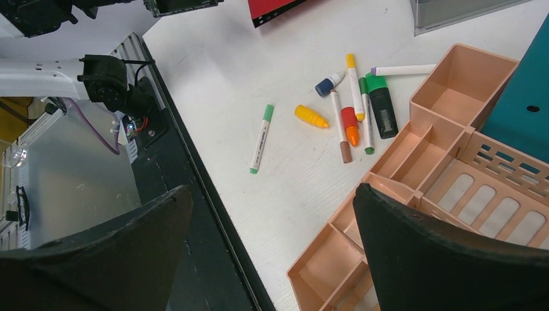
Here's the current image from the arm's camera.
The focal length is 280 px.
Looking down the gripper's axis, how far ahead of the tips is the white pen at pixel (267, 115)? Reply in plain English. Only counting the approach direction, the white pen at pixel (267, 115) is forward of the fingertip plane by 10.9 in.
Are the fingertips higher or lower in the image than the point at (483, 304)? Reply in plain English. In the image, the fingertips appear higher than the point at (483, 304).
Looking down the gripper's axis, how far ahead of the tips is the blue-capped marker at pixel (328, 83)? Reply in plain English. Only counting the approach direction, the blue-capped marker at pixel (328, 83) is forward of the fingertip plane by 11.1 in.
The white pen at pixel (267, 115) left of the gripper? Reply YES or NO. YES
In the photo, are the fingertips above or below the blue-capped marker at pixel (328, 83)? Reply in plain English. In the photo, the fingertips are below the blue-capped marker at pixel (328, 83).
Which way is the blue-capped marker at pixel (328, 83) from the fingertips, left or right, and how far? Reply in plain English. The off-center distance of the blue-capped marker at pixel (328, 83) from the gripper centerline is 3.3 in right.
